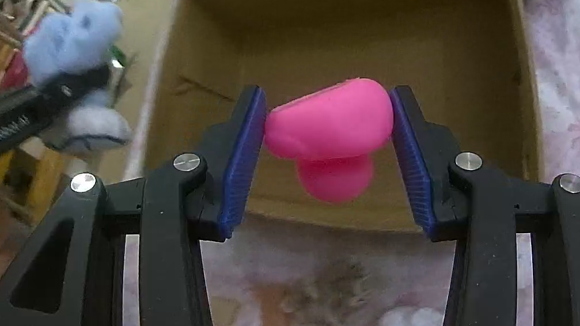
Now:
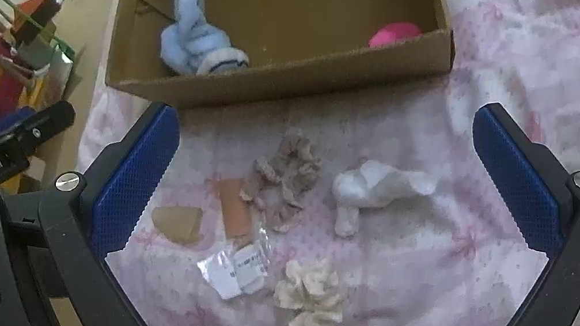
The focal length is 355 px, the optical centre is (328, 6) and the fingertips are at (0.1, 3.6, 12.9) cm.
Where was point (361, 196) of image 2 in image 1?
out of view
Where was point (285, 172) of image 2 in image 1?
[330, 294]
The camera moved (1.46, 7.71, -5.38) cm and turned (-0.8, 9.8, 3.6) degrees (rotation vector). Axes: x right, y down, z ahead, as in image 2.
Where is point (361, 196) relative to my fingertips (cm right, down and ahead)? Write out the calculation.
Same point in image 1: out of view, so can't triangulate
Depth ≈ 20.2 cm
Right of the camera ≈ 2.1 cm
Down from the camera ≈ 12.0 cm
From the fingertips = (right, down, depth) - fingertips = (2.1, 12.0, 20.2) - (0.1, 3.6, 12.9) = (2.0, 8.4, 7.3) cm
Would the fingertips close on that exact spot? no
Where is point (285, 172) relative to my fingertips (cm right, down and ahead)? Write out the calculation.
Same point in image 1: (330, 294)
Lens distortion: too large to triangulate
Depth ≈ 24.4 cm
Right of the camera ≈ -3.2 cm
Down from the camera ≈ 12.4 cm
From the fingertips = (right, down, depth) - fingertips = (-3.2, 12.4, 24.4) - (0.1, 3.6, 12.9) = (-3.3, 8.8, 11.5) cm
Would the fingertips close on that exact spot? no
